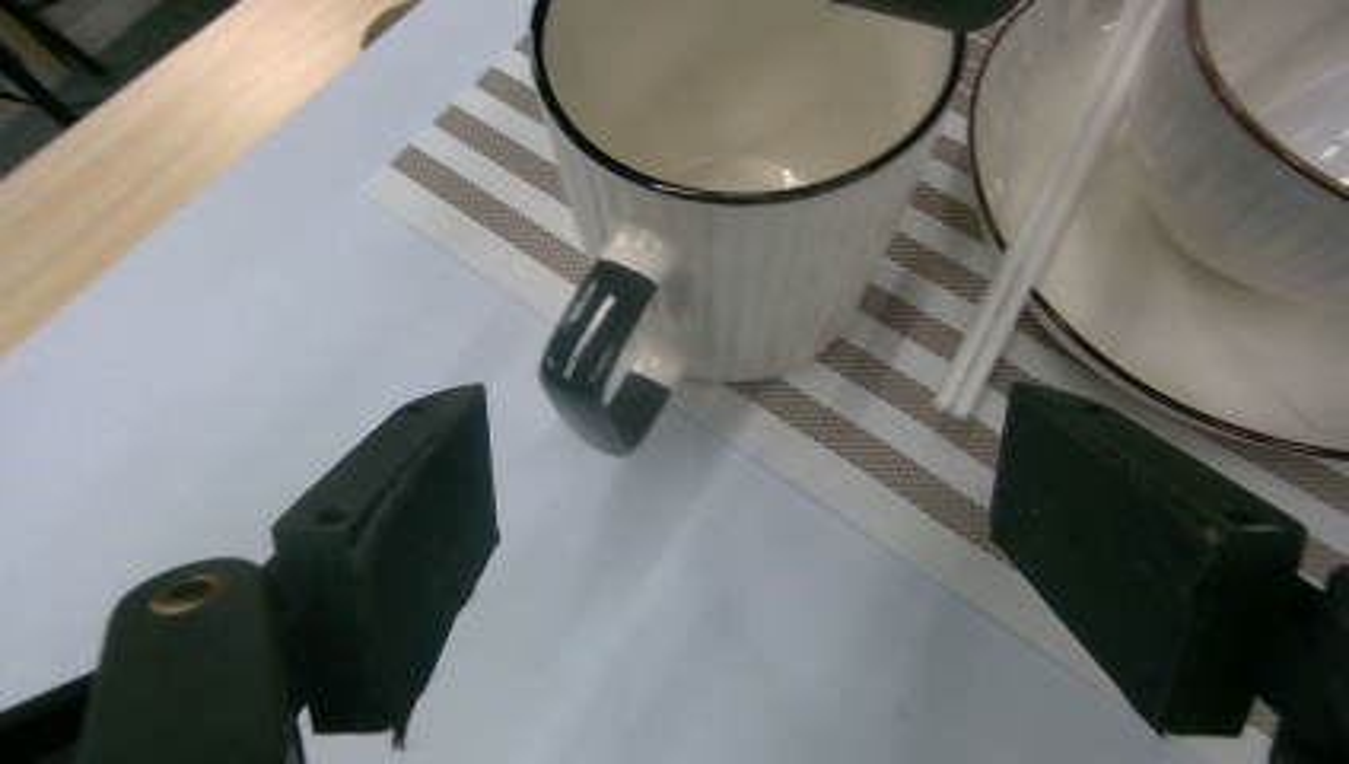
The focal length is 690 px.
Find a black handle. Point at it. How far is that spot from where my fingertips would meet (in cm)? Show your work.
Where the fingertips would meet: at (733, 428), depth ≈ 11.4 cm
Black handle: at (602, 316), depth ≈ 13.1 cm
Forward = object depth − fingertip depth = 13.1 − 11.4 = 1.7 cm
Right of the fingertips ≈ -2.3 cm
Down from the fingertips ≈ -2.0 cm
Straight-line distance = √(forward² + right² + down²) = √(1.7² + (-2.3)² + (-2.0)²) = 3.5 cm
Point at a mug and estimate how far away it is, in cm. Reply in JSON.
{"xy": [742, 113], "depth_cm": 22.0}
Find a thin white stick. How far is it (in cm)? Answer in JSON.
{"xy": [1051, 208], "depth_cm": 19.2}
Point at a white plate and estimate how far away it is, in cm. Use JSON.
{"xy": [1220, 351], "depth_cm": 20.4}
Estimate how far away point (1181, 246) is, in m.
0.200
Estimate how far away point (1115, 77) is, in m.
0.207
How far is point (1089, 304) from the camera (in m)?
0.211
